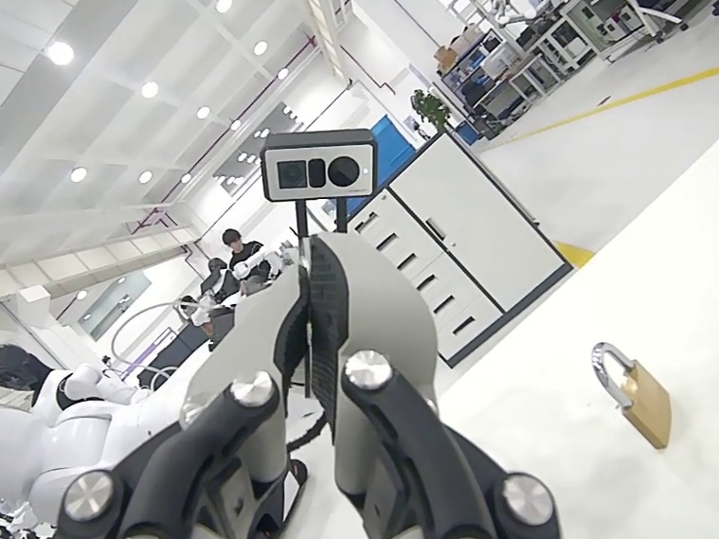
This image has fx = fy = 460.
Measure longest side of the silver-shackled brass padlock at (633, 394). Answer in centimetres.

That's around 6.4 cm.

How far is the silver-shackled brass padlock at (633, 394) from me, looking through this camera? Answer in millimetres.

The depth is 266 mm.

